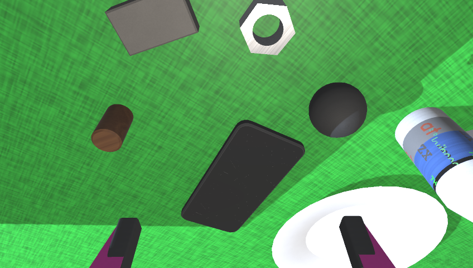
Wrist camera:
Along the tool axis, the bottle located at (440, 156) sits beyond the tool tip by 87 mm.
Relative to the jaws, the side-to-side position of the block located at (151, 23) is 55 mm to the left.
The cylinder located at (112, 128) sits 140 mm from the gripper's fingertips.
